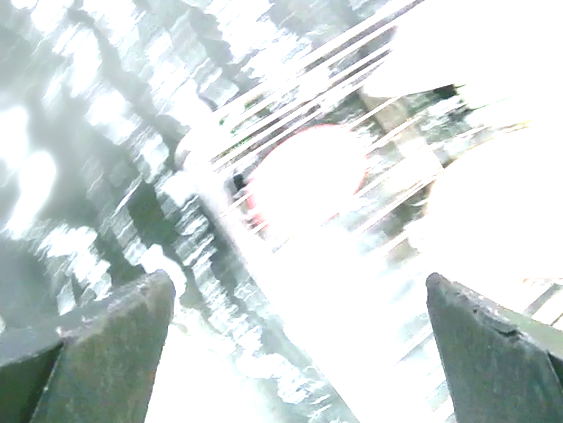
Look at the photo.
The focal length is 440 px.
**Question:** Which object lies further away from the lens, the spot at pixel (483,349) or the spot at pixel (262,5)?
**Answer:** spot at pixel (262,5)

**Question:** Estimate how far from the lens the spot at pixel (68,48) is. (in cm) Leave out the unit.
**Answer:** 43.2

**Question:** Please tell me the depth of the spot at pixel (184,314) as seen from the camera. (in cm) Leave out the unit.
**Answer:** 41.1

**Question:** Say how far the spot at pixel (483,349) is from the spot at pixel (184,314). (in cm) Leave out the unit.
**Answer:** 34.5

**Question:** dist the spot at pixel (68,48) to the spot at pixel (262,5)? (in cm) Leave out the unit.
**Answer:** 20.0

